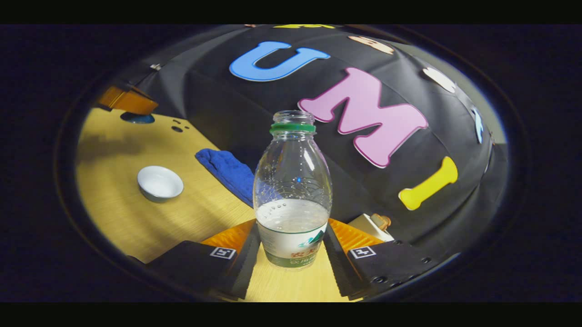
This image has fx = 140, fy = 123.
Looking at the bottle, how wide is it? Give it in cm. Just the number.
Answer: 6.2
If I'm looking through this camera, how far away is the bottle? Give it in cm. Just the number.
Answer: 10.1
